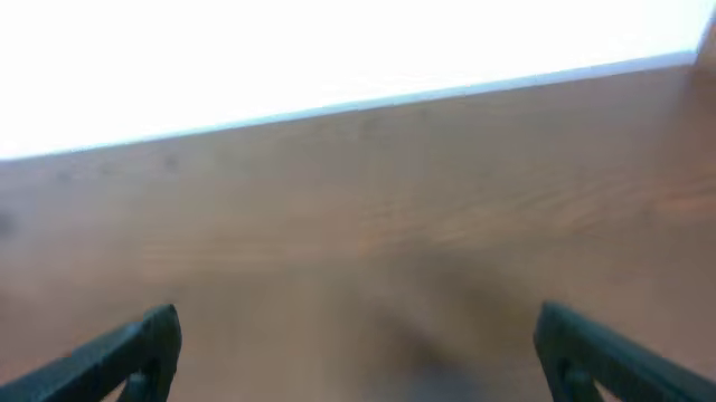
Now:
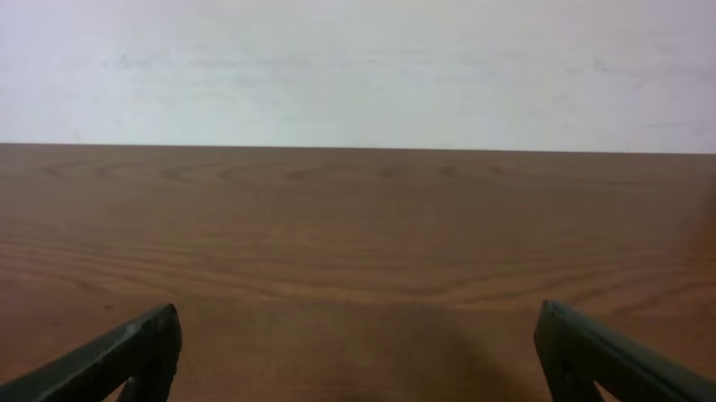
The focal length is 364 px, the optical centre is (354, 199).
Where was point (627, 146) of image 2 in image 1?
[590, 66]
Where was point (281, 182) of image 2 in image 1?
[271, 155]
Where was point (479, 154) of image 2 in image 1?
[452, 96]
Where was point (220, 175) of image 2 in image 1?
[215, 157]
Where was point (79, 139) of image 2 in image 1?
[74, 142]
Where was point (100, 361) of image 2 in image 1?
on the gripper
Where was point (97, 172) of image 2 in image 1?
[101, 173]
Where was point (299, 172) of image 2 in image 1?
[286, 142]
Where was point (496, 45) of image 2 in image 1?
out of view
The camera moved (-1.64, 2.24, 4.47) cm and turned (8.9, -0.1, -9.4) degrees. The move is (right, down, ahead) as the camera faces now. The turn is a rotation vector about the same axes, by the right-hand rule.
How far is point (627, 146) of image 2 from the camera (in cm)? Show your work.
Same point in image 1: (590, 66)
Lens distortion: small
Without the rotation = (590, 66) rotated by (-8.9, 0.1, 9.4) degrees = (596, 165)
Disparity in x = 596 - 627 = -31 px
Pixels from centre = 596 - 354 = 242 px
Depth = (focal length × move right - pixels from centre × move ahead) / disparity = (364 × (-1.64) - 242 × 4.47) / (-31) = (-596.96 - 1081.74) / (-31) = -1678.7 / (-31) = 54.2 cm
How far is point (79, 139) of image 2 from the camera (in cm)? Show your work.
Same point in image 1: (74, 142)
Lens distortion: small
Without the rotation = (74, 142) rotated by (-8.9, 0.1, 9.4) degrees = (89, 155)
Disparity in y = 155 - 139 = 16 px
Pixels from centre = 155 - 199 = -44 px
Depth = (focal length × move down - pixels from centre × move ahead) / disparity = (364 × 2.24 - (-44) × 4.47) / 16 = (815.36 - (-196.68)) / 16 = 1012.04 / 16 = 63.3 cm
